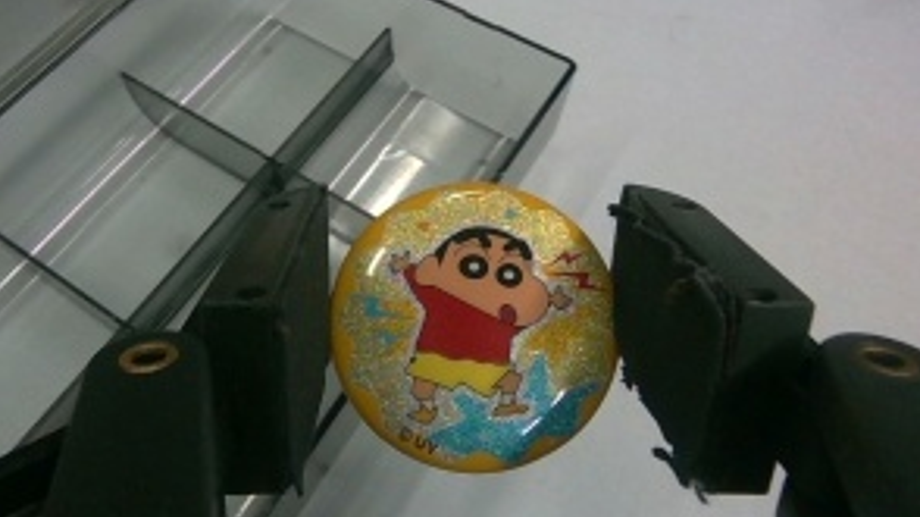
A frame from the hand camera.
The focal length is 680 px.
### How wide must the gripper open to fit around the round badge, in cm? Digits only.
3.7

